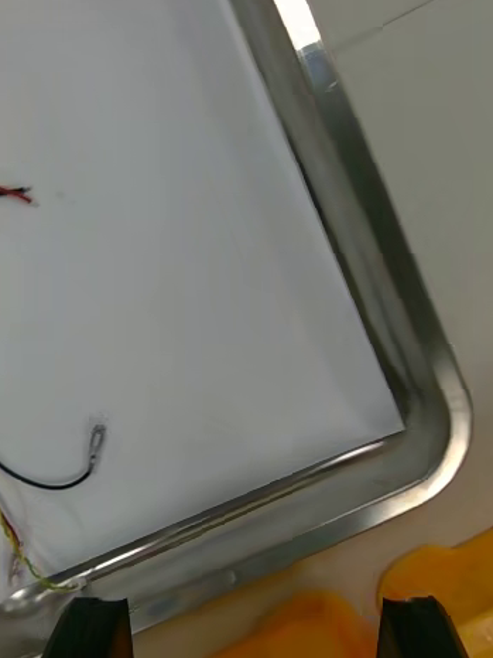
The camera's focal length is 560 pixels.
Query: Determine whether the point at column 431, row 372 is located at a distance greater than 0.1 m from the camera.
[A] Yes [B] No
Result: [A] Yes
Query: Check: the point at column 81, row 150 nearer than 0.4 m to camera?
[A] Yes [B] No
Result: [A] Yes
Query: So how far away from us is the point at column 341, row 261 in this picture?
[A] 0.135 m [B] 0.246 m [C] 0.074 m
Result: [B] 0.246 m
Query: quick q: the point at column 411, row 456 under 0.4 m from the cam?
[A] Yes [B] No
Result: [A] Yes
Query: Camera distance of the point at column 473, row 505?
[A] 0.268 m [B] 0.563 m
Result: [A] 0.268 m
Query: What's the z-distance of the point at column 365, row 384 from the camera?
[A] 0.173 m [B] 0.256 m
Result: [B] 0.256 m
